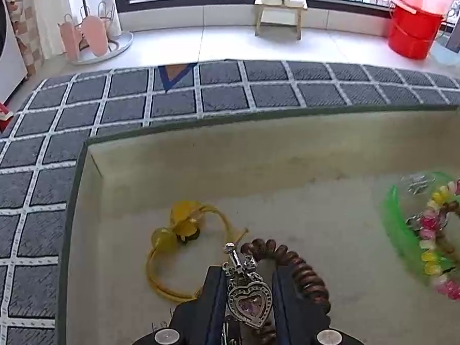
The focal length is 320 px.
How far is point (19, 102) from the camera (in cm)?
118.8
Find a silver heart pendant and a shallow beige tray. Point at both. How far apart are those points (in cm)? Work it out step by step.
Silver heart pendant: pixel (251, 304), depth ≈ 13.0 cm
Shallow beige tray: pixel (308, 180), depth ≈ 20.0 cm
Difference across the image ≈ 6.6 cm
Depth difference = 20.0 - 13.0 = 7.0 cm
Straight-line distance = √(difference across the image² + depth difference²) = √(6.6² + 7.0²) = 9.6 cm
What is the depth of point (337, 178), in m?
0.202
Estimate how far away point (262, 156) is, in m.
0.202
